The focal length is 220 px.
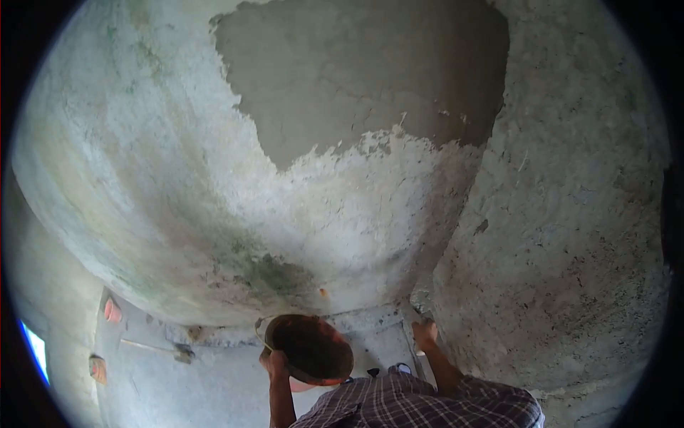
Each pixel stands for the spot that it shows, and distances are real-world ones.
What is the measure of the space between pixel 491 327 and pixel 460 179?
0.59 meters

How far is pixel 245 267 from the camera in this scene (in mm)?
740

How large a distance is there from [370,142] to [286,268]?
21.44 inches

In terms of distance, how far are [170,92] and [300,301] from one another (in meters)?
1.05

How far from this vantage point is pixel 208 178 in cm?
45.0

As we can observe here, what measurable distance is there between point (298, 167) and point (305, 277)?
1.674 feet

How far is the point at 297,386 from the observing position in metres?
0.55

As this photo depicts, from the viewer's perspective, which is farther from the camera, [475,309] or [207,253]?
[475,309]

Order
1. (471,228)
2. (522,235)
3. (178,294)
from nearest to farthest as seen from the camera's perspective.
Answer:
(522,235) < (471,228) < (178,294)

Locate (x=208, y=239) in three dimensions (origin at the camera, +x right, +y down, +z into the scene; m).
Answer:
(-0.422, 0.068, 0.601)

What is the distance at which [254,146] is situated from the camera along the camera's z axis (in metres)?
0.42

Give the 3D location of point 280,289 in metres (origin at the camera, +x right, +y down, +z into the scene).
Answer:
(-0.276, 0.317, 0.917)

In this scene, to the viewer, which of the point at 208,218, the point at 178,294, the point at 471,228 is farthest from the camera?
the point at 178,294

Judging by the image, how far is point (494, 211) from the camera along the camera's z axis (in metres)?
0.55

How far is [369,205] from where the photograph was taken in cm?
61.7

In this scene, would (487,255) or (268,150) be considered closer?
(268,150)

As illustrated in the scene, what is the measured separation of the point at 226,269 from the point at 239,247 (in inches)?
6.37

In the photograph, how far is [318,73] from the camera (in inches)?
13.05

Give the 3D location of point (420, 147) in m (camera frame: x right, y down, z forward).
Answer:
(0.193, -0.175, 0.497)

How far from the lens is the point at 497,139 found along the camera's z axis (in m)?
0.46

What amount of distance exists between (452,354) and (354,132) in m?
1.25

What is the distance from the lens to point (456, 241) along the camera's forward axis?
2.688ft

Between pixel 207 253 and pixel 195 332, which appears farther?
pixel 195 332
